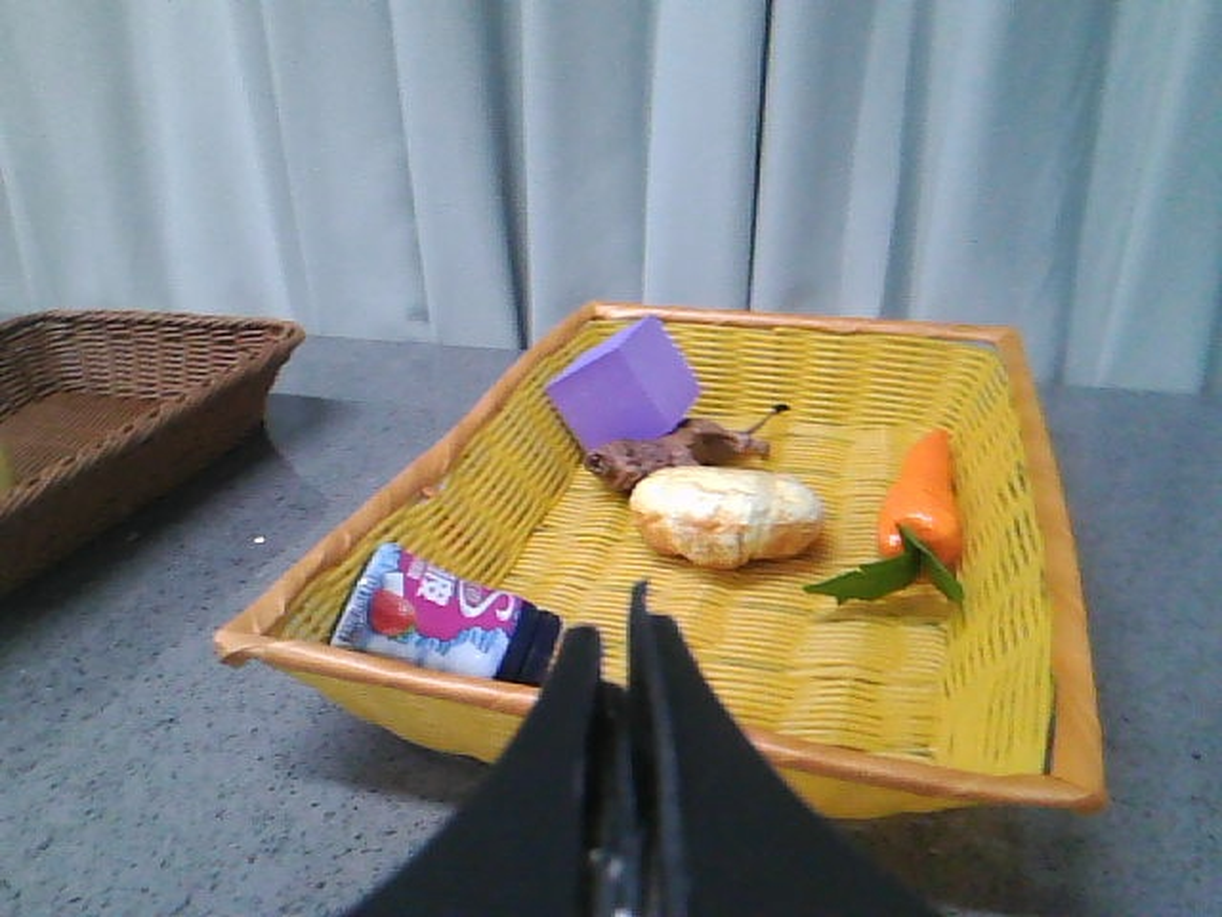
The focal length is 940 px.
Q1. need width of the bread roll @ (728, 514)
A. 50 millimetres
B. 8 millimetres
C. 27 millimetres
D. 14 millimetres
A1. A. 50 millimetres

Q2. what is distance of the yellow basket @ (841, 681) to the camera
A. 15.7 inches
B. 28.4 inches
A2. A. 15.7 inches

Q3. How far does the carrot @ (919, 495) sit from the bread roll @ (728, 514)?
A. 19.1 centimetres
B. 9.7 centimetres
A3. B. 9.7 centimetres

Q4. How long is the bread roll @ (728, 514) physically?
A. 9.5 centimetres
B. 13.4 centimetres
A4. A. 9.5 centimetres

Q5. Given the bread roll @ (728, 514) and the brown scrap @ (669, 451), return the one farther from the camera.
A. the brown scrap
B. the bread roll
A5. A. the brown scrap

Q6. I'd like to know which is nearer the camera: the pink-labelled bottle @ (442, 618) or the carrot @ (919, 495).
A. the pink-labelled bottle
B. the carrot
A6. A. the pink-labelled bottle

